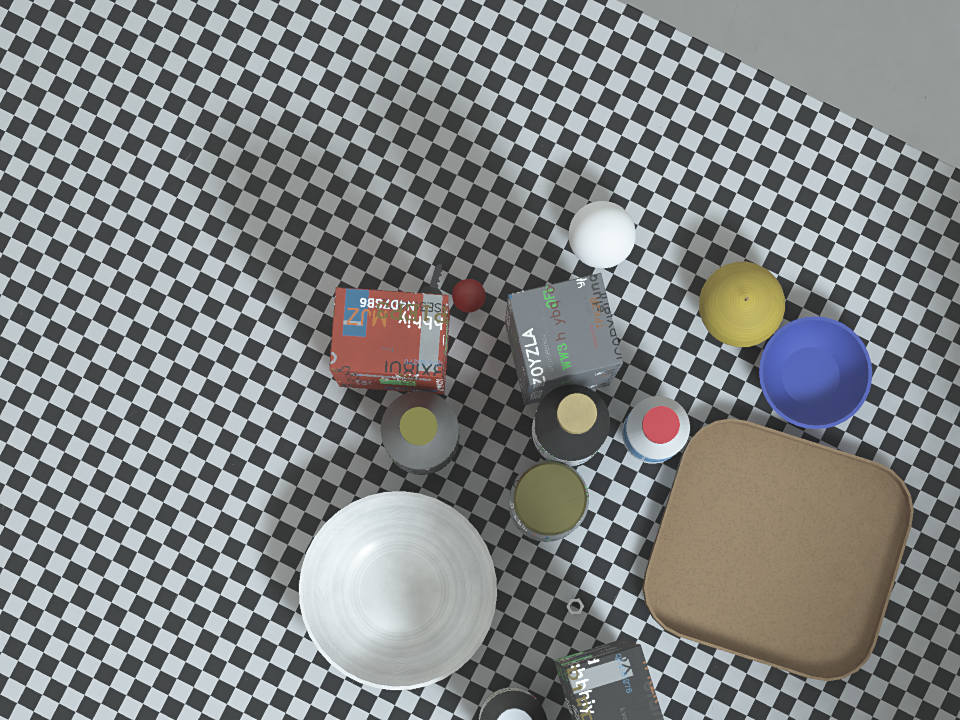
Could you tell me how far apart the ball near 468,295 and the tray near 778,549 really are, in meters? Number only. 0.34
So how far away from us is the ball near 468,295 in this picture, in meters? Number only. 2.18
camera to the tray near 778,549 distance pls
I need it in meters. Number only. 2.19
